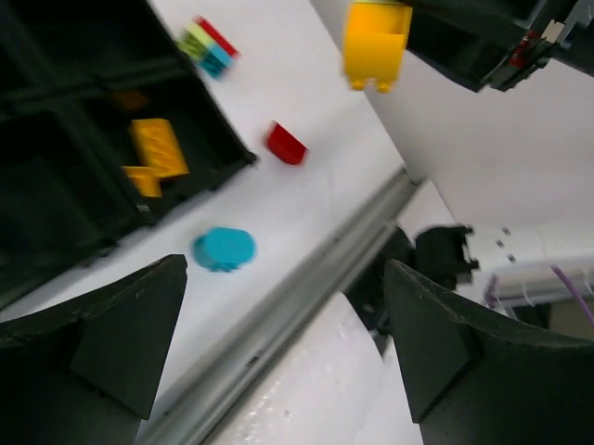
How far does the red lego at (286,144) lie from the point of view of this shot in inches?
Somewhere near 19.8 inches.
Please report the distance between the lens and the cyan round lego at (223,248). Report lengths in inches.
The depth is 15.1 inches.
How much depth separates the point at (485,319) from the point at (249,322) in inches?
About 13.0 inches further away.
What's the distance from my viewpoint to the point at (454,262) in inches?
18.1 inches or so.
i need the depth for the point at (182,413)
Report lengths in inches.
It's roughly 13.6 inches from the lens.
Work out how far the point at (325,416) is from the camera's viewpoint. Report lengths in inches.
Roughly 17.1 inches.
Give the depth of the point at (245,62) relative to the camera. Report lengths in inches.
Close to 21.0 inches.
